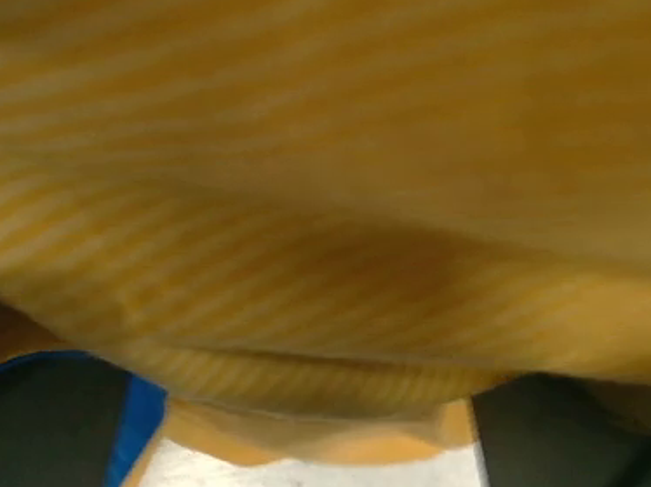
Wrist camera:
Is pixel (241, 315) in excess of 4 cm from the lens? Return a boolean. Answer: true
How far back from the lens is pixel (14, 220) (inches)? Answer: Close to 2.7 in.
